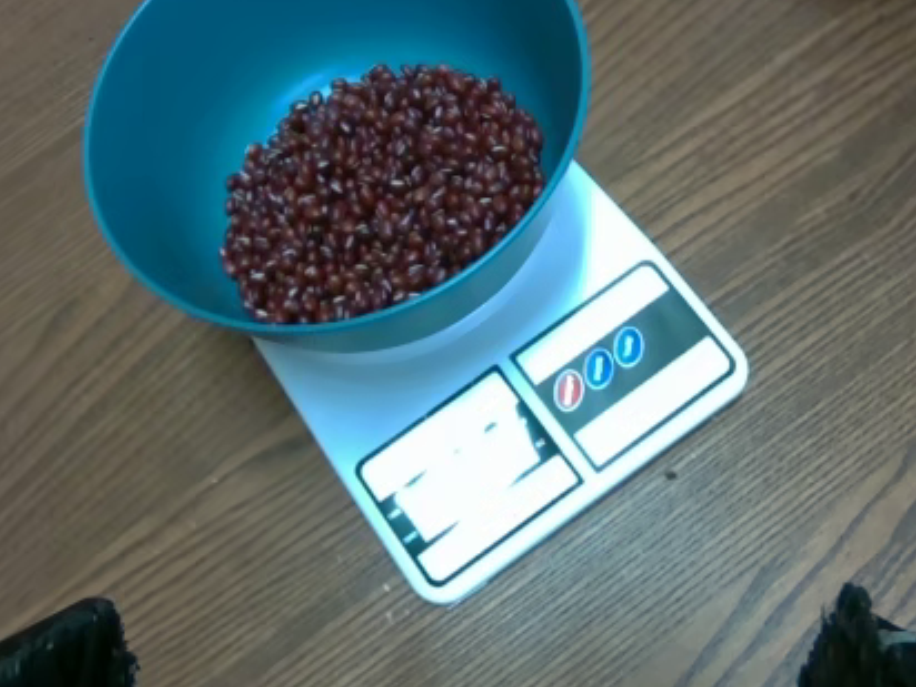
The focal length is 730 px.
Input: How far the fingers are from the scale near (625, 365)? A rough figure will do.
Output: roughly 19 centimetres
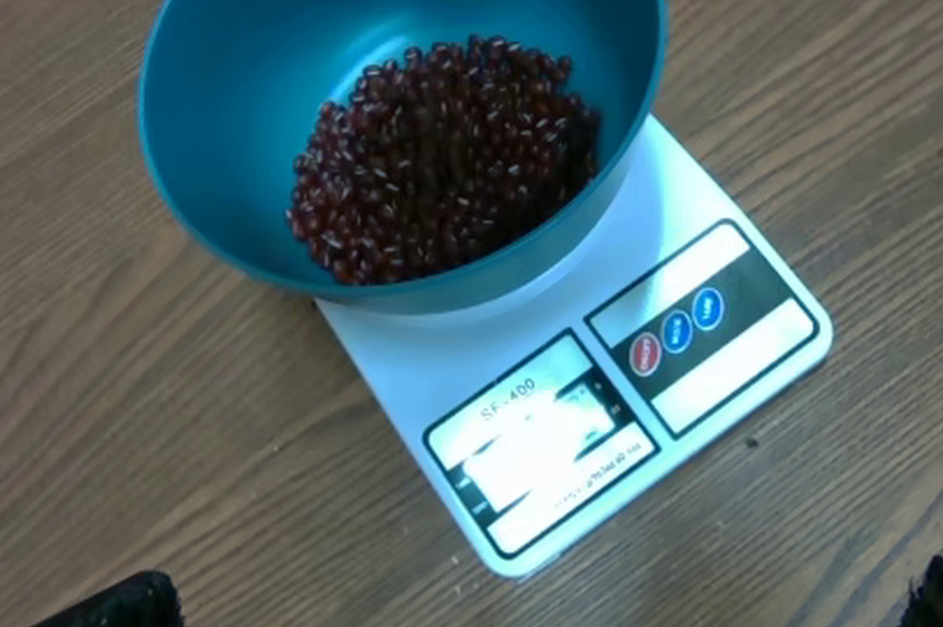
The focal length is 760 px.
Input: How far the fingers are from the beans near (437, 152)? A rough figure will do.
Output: roughly 21 centimetres
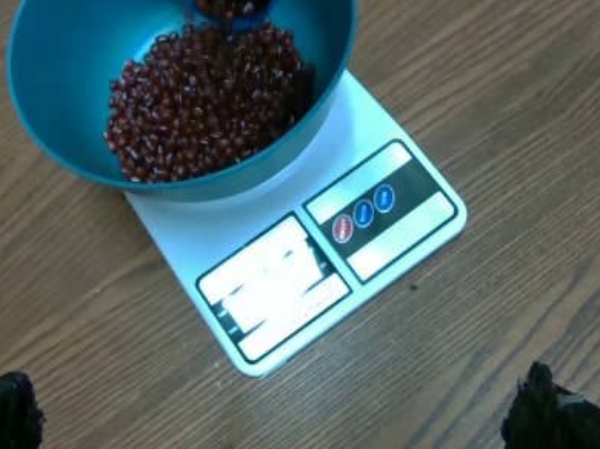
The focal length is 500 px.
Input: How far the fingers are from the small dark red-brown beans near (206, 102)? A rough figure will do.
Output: roughly 20 centimetres
